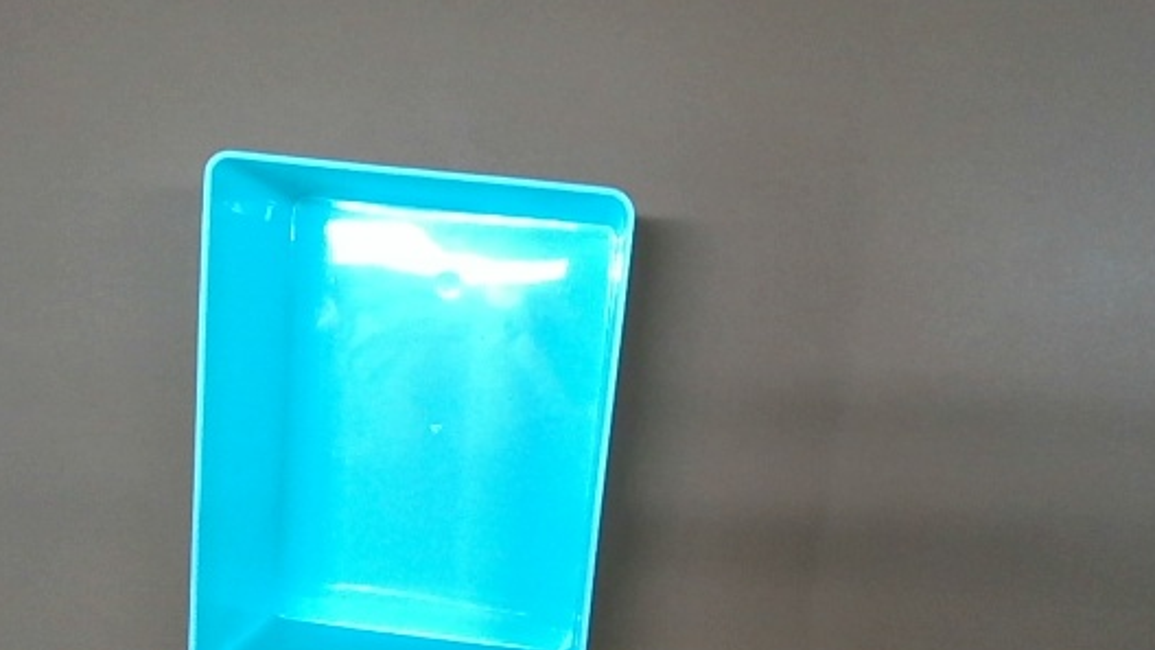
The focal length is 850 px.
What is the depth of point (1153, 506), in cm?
57.1
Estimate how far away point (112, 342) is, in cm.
59.0
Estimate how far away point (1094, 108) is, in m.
0.534
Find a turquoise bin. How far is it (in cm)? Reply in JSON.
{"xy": [410, 329], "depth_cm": 57.7}
